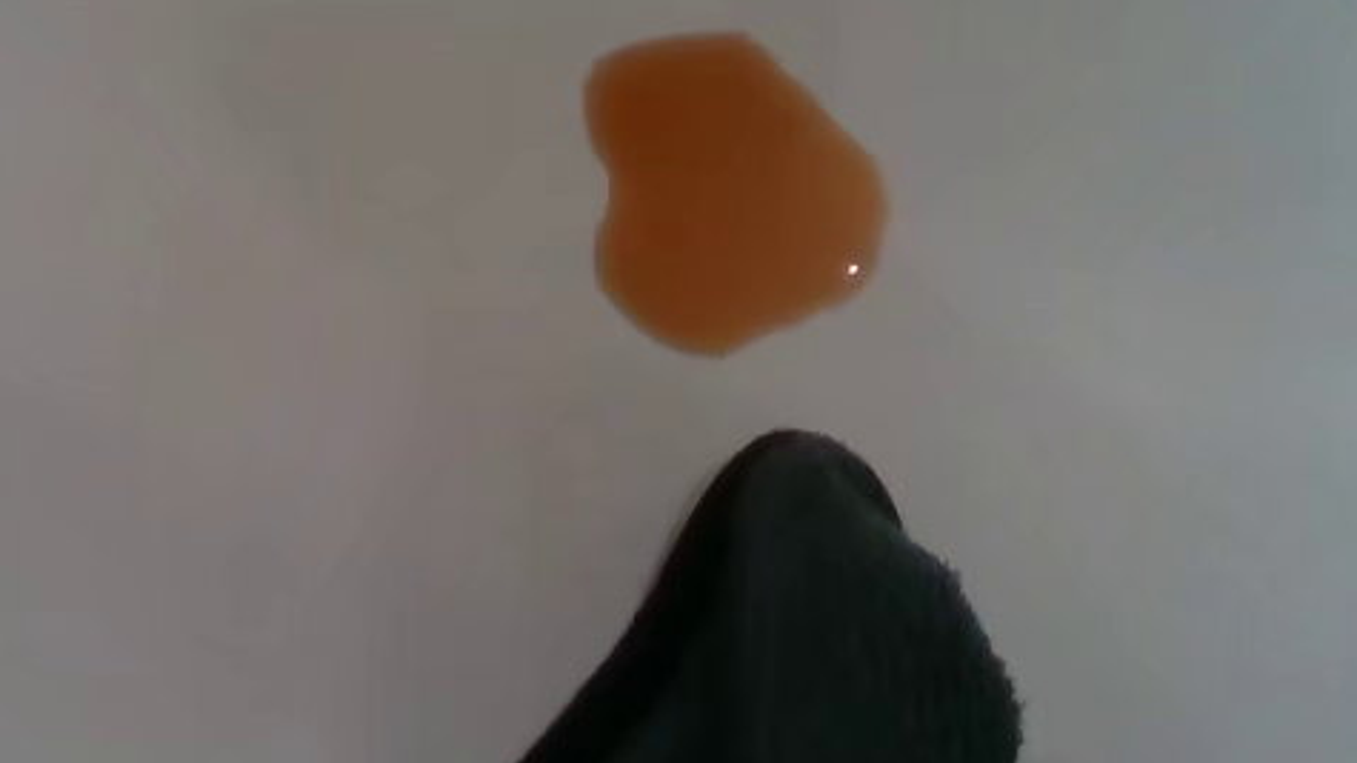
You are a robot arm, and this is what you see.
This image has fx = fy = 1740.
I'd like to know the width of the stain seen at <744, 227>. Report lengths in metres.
About 0.042 metres, judging by the image.

